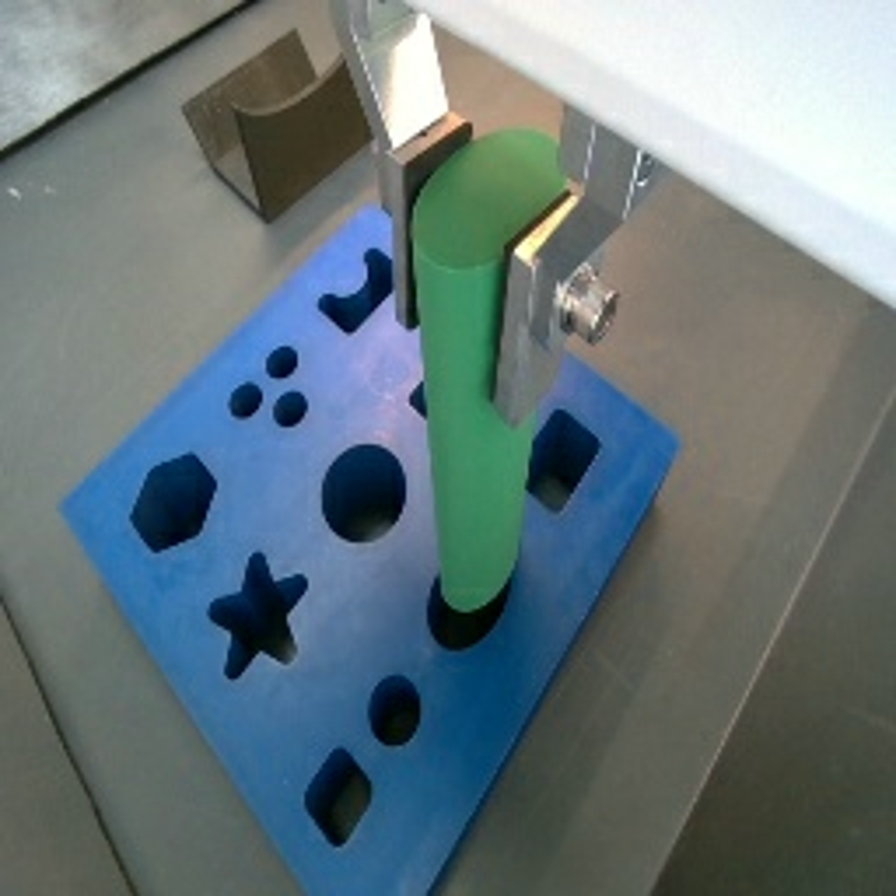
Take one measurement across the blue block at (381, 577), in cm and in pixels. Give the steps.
Actual span ≈ 22.8 cm
Edges: (160, 406), (537, 697)
Apparent span = √((537 − 160)² + (697 − 406)²) = 476 px
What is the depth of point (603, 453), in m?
0.279
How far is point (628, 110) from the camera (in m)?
0.076
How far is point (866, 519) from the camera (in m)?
0.284
